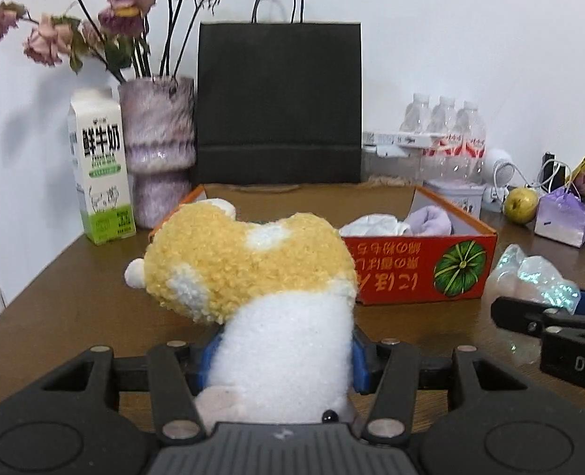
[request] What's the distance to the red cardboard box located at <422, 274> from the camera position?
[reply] I'd estimate 30.6 centimetres.
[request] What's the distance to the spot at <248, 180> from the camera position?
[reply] I'd estimate 52.8 centimetres.
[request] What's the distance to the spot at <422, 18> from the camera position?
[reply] I'd estimate 57.2 centimetres.
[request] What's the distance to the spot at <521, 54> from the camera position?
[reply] I'd estimate 61.0 centimetres.
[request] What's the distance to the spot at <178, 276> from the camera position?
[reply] I'd estimate 13.7 centimetres.
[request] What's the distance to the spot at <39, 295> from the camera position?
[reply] I'd estimate 31.9 centimetres.
